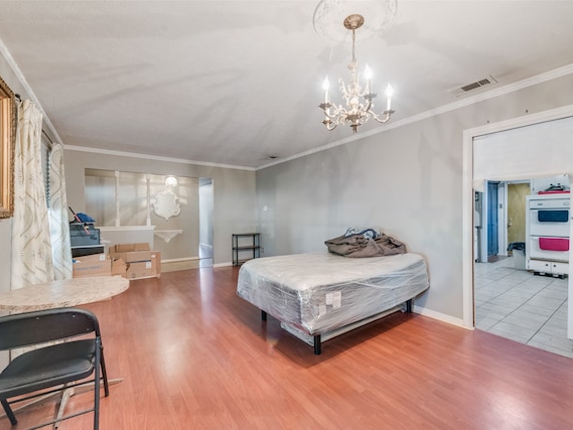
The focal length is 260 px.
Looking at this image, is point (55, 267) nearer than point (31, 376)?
No

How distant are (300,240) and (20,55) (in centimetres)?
429

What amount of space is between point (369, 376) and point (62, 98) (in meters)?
3.92

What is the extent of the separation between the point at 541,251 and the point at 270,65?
576 centimetres

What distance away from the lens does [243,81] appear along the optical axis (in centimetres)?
239

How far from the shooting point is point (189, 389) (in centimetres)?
189

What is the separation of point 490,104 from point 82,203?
6.24 meters

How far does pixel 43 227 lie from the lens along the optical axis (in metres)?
2.39

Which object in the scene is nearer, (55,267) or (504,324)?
(504,324)

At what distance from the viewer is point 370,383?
6.23 feet

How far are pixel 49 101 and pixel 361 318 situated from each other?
154 inches

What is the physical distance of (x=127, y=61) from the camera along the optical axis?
212cm

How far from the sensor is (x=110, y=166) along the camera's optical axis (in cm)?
506

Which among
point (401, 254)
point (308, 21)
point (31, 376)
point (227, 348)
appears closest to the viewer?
point (31, 376)

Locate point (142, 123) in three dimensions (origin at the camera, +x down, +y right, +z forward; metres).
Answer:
(-1.22, -1.91, 3.54)

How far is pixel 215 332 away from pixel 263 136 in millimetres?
2804

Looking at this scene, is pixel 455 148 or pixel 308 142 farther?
pixel 308 142

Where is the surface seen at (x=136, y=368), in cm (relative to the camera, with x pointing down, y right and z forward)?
(124, -121, 216)

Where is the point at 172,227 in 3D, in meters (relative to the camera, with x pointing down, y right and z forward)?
(0.33, -3.06, 7.16)

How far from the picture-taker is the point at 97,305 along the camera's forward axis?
3.63m

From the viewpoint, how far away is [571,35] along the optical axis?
172cm

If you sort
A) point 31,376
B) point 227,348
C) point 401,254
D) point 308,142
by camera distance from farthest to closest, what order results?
point 308,142, point 401,254, point 227,348, point 31,376

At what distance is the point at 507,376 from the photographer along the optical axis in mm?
1921
